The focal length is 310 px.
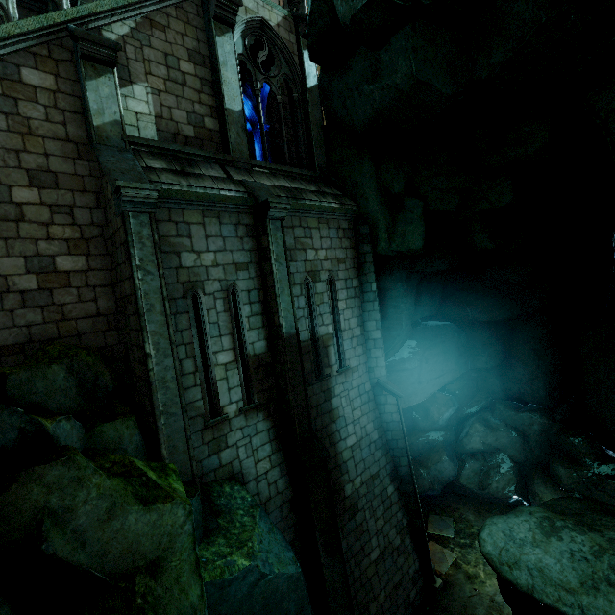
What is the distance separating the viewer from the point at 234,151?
27.5 ft

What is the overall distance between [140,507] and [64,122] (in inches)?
291

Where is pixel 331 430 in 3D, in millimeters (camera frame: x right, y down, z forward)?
(718, 3768, 9383)

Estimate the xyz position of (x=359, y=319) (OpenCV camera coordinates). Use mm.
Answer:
(1806, 414, 10602)

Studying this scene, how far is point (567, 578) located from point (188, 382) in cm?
857

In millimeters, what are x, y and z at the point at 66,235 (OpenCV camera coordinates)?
(-4914, -1461, 6277)

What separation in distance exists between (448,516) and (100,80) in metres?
20.0

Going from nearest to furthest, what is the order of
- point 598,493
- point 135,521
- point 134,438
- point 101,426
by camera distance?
point 135,521 → point 101,426 → point 134,438 → point 598,493

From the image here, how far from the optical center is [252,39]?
30.9ft

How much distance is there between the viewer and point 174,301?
6633 millimetres

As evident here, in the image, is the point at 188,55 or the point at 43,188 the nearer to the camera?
the point at 43,188

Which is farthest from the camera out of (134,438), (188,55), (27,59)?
(188,55)

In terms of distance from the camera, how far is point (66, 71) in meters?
6.38

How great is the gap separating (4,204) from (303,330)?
6.88 m

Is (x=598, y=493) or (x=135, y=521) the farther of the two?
(x=598, y=493)

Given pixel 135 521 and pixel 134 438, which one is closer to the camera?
pixel 135 521

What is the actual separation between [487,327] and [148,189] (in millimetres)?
15613

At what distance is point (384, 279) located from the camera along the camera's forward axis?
37.7ft

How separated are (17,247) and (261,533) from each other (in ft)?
23.8

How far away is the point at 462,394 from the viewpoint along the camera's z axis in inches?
650

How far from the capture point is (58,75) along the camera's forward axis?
20.6ft

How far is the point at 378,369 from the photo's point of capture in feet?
35.3

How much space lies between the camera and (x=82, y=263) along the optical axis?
6426mm
